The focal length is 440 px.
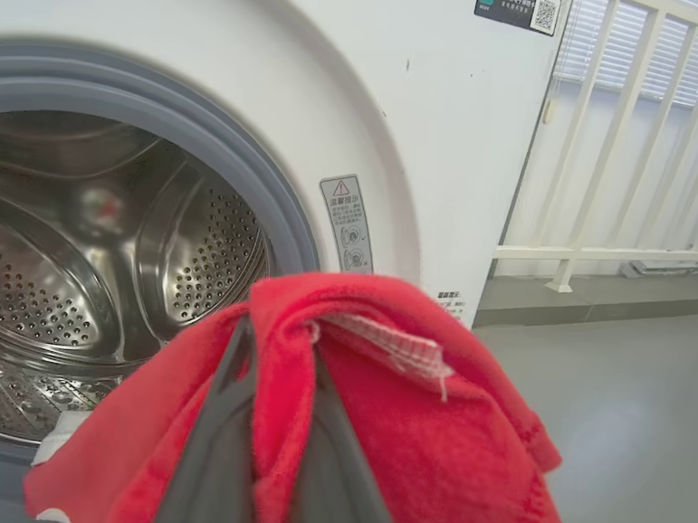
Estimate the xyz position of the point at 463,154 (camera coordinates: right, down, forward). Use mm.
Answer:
(71, -67, 293)

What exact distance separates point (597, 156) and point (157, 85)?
1.75 m

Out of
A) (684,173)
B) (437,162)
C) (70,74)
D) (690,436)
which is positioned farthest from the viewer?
(684,173)

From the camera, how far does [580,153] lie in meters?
1.63

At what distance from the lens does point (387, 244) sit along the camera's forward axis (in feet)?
1.02

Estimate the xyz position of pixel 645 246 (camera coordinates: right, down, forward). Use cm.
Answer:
(116.5, -5.5, 192.3)

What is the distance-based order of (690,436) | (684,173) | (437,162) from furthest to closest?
(684,173), (690,436), (437,162)

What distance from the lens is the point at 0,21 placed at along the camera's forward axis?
0.611 feet

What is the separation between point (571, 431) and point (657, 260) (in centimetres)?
114.0

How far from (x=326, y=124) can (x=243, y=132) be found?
0.05m

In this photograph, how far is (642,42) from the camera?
154.1 cm

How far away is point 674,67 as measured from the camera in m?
1.66

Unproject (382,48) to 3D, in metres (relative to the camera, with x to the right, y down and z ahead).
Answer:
(0.018, -0.117, 0.252)

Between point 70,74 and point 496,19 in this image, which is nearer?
point 70,74

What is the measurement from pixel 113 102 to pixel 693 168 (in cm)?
222.9

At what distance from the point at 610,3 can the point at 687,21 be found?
33.0cm

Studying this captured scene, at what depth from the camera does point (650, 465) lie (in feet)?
3.69

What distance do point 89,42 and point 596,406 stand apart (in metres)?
1.46

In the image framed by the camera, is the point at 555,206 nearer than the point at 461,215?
No

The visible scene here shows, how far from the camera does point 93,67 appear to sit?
207mm

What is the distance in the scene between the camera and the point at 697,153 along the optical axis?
1868 mm

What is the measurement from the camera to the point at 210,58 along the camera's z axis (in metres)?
0.23

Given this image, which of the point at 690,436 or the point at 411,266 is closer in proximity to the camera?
the point at 411,266
